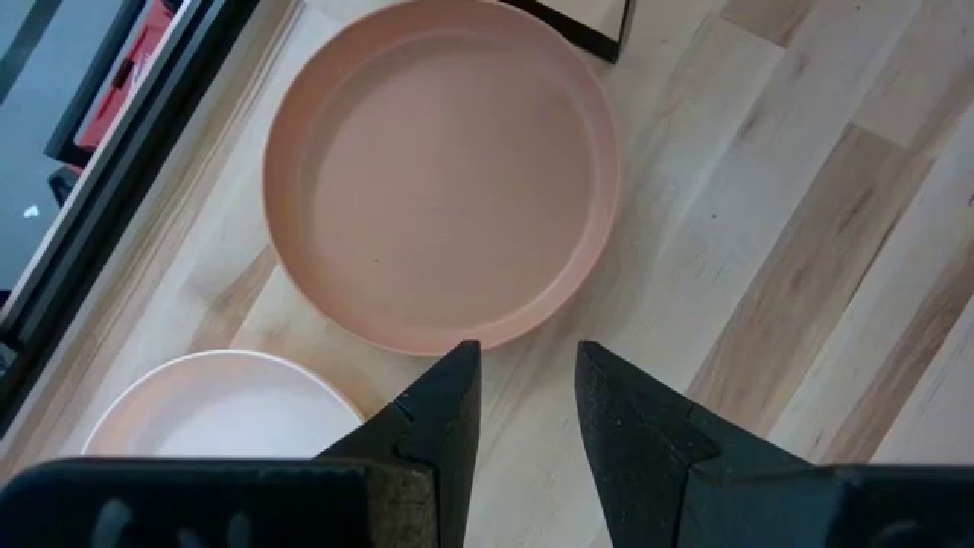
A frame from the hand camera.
Q1. Relative to the gripper's current aim, how far over and up or down is the terracotta plate at <442, 160>? Reply in plain English.
A1. For the TCP to aim directly at the terracotta plate at <442, 160>, the required in-plane correction is 1.5 in left and 0.9 in up.

Q2. how far ahead along the gripper direction is the terracotta plate at <442, 160>
Reply in plain English.
A2. Moving straight along its axis, the tool tip reaches the level of the terracotta plate at <442, 160> after 7.1 in.

